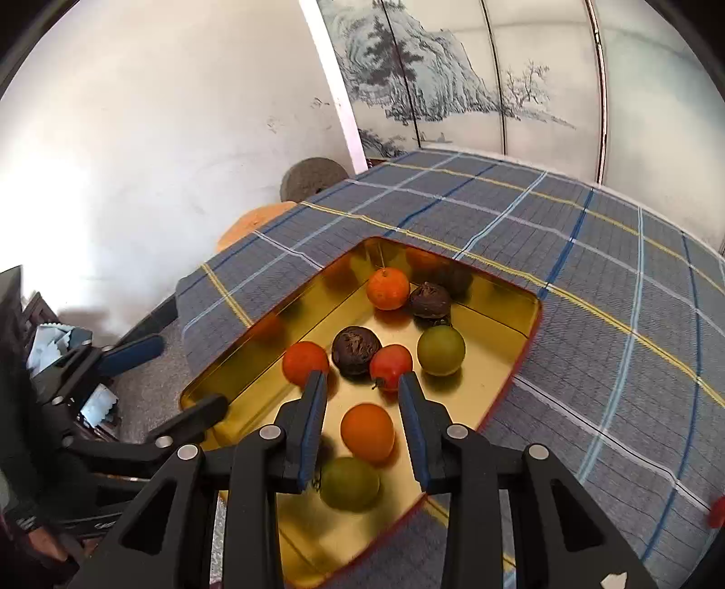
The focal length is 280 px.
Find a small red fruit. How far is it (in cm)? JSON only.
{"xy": [391, 366], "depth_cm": 18.7}
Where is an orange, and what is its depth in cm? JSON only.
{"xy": [367, 431], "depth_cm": 15.6}
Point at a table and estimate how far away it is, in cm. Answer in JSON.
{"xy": [589, 254], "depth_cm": 24.3}
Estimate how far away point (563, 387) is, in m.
0.163
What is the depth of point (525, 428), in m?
0.154
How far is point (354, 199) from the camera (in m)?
0.461
